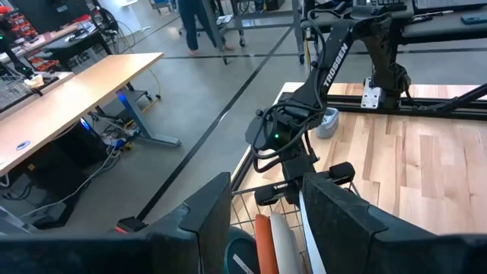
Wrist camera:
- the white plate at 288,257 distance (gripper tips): 12 in
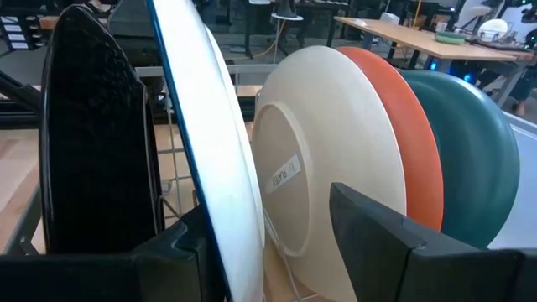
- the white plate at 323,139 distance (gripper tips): 2 in
